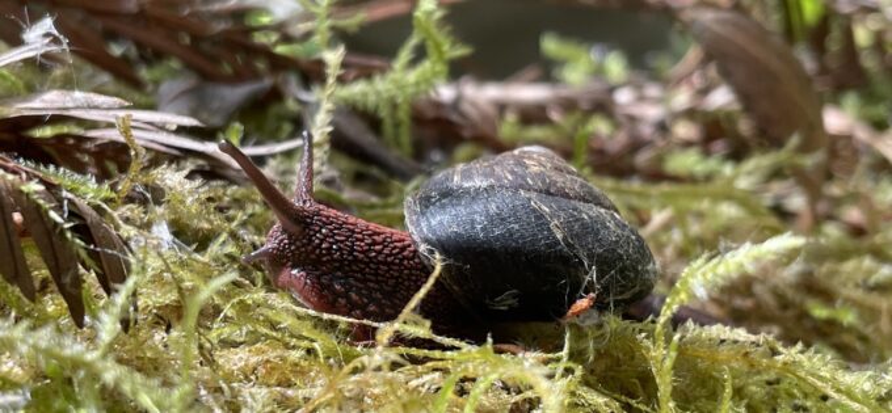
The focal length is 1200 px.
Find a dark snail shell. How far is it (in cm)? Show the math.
Location: (529, 239)
Edge pixels: (405, 202), (655, 273)
Size in pixels = √((655 − 405)² + (273 − 202)²) = 260 px
True size ≈ 2.6 cm
Depth = focal length × true size / size in pixels = 1200 × 2.6 / 260 = 12.0 cm
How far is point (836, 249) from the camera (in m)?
0.175
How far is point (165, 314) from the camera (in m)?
0.114
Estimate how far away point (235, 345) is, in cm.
11.5
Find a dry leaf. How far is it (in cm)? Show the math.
Location: (761, 75)
Edge pixels: (701, 7), (824, 146)
Size in pixels = √((824 − 701)² + (146 − 7)²) = 186 px
True size ≈ 2.7 cm
Depth = focal length × true size / size in pixels = 1200 × 2.7 / 186 = 17.4 cm
